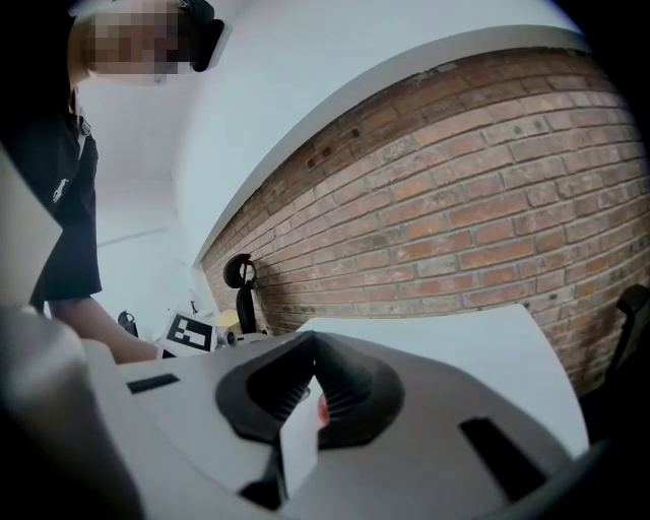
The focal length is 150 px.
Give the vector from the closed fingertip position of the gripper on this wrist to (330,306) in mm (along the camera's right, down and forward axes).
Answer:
(42, 147, 529)

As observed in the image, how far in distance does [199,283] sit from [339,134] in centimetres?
240.3

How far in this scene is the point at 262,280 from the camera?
0.899 m

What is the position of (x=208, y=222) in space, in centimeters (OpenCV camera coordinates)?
(-77.3, -24.8, 89.3)

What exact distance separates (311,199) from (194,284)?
7.268 feet

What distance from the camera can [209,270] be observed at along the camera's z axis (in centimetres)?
162.7

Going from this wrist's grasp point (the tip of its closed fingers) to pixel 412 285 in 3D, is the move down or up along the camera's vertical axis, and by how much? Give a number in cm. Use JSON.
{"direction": "down", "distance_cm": 2.8}

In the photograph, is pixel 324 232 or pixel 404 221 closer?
pixel 404 221

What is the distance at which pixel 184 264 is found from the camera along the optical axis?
1.738 meters

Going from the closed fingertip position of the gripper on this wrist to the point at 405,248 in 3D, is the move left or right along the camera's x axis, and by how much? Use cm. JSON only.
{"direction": "right", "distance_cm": 24.8}

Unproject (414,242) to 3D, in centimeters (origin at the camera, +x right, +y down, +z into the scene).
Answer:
(26.0, -4.8, 39.3)

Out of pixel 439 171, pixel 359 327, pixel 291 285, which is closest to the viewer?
pixel 439 171

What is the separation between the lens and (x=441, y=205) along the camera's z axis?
1.076 feet

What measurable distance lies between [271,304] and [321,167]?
800mm

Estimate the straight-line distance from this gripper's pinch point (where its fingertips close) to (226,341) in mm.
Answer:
145

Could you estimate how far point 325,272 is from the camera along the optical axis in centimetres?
60.5

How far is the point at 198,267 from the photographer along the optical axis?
6.084 ft

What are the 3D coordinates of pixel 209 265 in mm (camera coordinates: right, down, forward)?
(-1314, 74, 1560)

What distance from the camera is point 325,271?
604 millimetres

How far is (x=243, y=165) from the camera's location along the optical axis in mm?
525

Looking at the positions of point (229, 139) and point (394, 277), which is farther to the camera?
point (229, 139)

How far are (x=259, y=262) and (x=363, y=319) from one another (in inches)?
25.52

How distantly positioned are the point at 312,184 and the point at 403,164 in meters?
0.316

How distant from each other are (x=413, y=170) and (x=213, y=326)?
1.762ft

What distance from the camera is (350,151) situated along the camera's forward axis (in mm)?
420

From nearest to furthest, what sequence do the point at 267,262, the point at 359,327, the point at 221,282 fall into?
the point at 359,327, the point at 267,262, the point at 221,282
